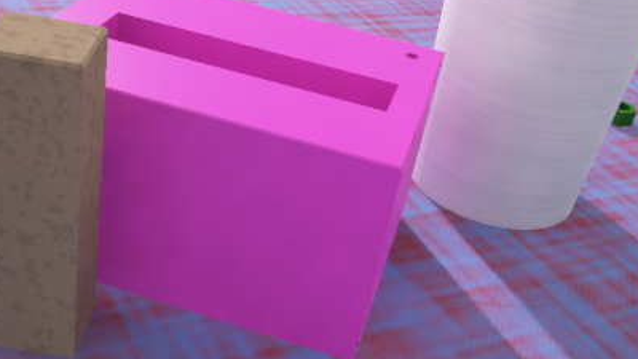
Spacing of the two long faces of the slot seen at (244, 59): 2 centimetres
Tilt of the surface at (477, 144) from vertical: 3 degrees
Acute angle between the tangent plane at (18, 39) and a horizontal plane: 0 degrees
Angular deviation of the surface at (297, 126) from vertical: 90 degrees
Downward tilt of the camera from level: 30 degrees
